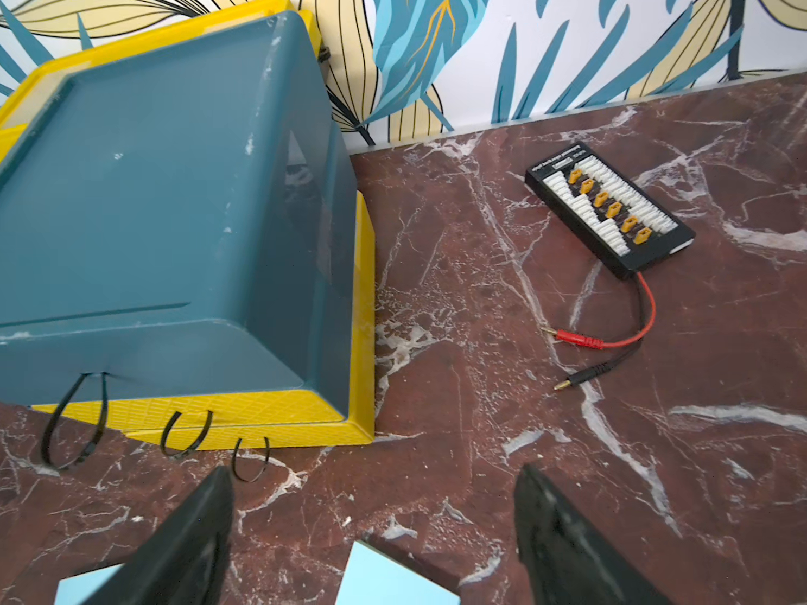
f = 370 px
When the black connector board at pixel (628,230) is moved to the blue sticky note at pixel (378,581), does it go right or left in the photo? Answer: Left
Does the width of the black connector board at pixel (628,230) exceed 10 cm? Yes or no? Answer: No
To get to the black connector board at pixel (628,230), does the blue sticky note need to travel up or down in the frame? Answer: Up
